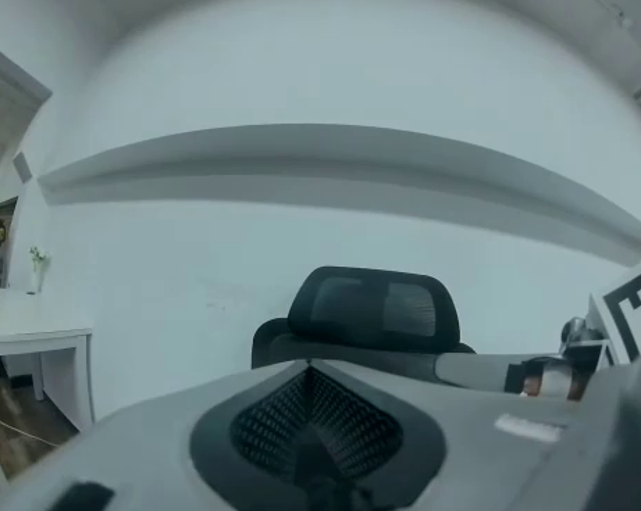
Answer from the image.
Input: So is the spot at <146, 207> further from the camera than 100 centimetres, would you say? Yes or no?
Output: No.
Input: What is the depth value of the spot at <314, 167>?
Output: Approx. 64.2 centimetres.
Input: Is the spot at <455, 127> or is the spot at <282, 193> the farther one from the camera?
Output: The spot at <282, 193>.
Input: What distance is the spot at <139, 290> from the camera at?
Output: Approx. 59.4 centimetres.
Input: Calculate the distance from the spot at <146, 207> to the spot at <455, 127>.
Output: Approx. 106.1 centimetres.
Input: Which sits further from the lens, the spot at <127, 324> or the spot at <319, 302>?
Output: The spot at <127, 324>.
